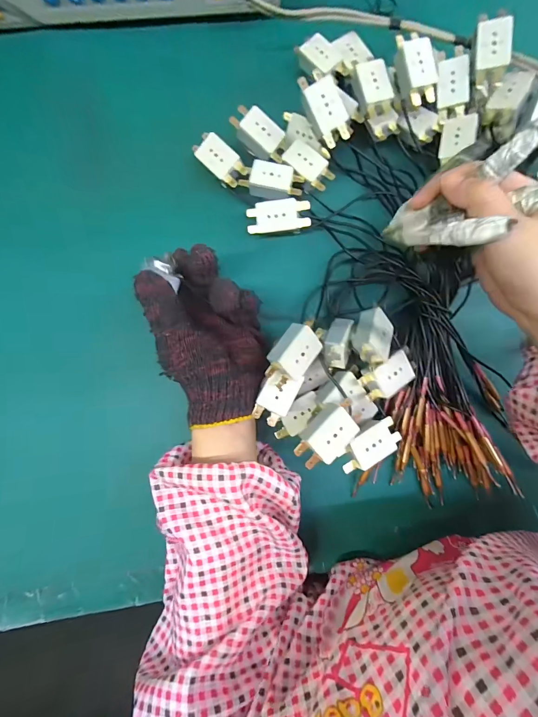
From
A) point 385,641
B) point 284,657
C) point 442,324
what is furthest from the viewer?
point 442,324

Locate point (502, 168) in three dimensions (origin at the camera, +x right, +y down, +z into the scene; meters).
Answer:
(0.149, -0.121, 0.215)

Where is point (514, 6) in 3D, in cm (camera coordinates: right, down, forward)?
(29.0, -41.6, 39.9)

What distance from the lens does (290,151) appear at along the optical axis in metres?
0.325

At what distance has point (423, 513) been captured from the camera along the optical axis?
1.076 feet

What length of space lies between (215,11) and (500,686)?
0.549 m

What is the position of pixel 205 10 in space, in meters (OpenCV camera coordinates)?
(-0.064, -0.349, 0.339)

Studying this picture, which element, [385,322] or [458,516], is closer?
[385,322]

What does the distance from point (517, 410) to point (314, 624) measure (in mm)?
231

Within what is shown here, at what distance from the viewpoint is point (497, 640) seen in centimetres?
16.0

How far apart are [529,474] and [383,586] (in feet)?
0.702

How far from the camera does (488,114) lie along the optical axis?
0.330 meters

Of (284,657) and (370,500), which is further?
(370,500)

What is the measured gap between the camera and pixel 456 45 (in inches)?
12.45

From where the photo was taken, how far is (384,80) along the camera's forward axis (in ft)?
1.011

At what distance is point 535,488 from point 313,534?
0.230 meters

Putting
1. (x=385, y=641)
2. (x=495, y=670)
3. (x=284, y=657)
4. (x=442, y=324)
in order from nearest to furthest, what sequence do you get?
(x=495, y=670)
(x=385, y=641)
(x=284, y=657)
(x=442, y=324)

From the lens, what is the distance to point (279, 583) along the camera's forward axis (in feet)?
0.865

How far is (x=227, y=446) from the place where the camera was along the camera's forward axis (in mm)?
279

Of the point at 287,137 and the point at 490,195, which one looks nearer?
the point at 490,195

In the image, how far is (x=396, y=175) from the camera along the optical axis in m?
0.339

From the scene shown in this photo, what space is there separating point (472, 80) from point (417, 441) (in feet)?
1.106

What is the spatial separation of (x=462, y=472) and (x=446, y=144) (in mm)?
311
